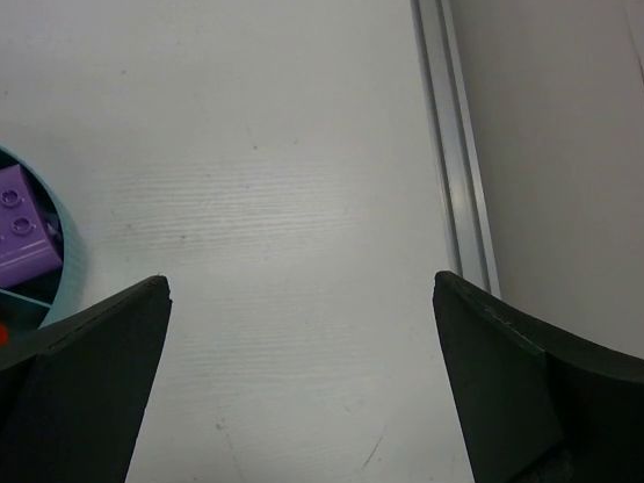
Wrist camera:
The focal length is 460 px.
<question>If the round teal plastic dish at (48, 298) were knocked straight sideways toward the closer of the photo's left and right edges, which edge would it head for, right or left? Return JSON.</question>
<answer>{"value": "left"}</answer>
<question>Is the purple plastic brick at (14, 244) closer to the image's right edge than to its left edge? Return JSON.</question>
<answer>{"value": "no"}</answer>
